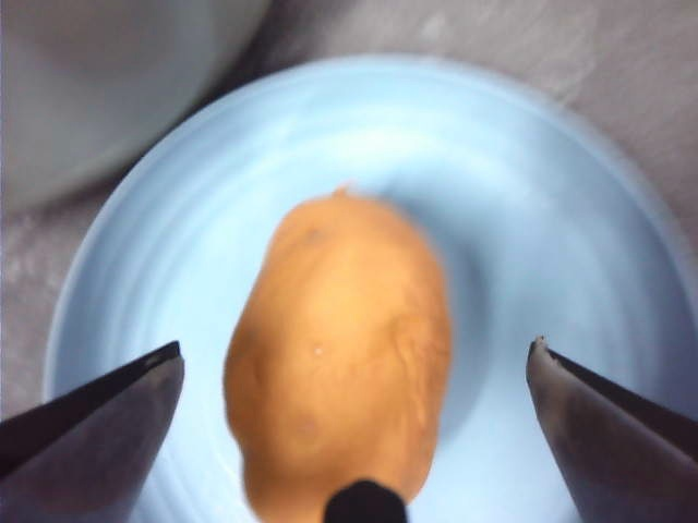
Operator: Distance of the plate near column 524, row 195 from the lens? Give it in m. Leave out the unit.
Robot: 0.169
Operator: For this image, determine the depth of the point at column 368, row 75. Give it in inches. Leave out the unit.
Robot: 6.5
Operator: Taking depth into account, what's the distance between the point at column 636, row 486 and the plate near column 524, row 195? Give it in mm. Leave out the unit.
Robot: 104
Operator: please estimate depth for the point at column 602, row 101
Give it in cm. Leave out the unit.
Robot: 17.8
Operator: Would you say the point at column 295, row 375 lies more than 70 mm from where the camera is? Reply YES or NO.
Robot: YES
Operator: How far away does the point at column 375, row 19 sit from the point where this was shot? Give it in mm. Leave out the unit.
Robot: 195
